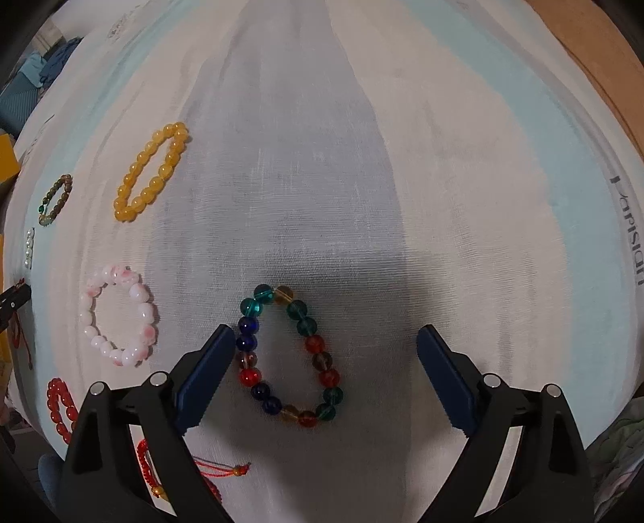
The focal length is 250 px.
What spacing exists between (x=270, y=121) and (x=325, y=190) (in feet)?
0.216

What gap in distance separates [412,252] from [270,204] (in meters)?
0.079

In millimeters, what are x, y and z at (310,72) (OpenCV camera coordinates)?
(-15, -154, 158)

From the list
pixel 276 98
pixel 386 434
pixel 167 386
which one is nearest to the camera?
pixel 167 386

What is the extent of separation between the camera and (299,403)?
10.8 cm

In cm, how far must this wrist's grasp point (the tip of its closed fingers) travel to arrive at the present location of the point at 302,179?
8.4

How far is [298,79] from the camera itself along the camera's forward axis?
0.155 meters

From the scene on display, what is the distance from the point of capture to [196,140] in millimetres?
138

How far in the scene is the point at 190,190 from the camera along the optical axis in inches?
5.08

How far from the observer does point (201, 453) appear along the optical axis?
0.319 ft

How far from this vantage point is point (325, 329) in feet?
0.379

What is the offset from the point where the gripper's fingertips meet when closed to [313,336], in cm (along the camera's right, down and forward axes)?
(-0.8, -0.1, -1.6)

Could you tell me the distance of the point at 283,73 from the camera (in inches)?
6.19

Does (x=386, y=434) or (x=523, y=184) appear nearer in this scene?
(x=386, y=434)

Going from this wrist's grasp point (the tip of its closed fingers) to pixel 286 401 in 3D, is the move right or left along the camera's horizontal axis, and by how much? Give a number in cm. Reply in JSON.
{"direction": "left", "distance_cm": 2.2}

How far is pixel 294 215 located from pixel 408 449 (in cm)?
14.4

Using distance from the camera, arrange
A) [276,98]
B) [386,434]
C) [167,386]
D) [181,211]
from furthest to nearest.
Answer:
[276,98]
[181,211]
[386,434]
[167,386]

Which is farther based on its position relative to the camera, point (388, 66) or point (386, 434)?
point (388, 66)

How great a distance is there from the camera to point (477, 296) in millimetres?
120

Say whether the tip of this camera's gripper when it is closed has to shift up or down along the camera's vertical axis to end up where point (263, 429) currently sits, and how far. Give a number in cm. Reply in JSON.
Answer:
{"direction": "down", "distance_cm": 5.0}

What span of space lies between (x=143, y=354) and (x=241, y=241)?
0.091 m

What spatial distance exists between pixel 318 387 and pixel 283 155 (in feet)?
0.420

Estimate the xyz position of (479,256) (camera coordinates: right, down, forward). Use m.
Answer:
(0.087, -0.004, 0.125)

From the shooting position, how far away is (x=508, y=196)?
134 mm

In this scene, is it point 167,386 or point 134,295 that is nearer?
point 167,386

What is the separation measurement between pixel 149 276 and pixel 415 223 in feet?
0.508

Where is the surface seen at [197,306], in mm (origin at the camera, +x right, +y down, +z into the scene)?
(-69, 23, 115)
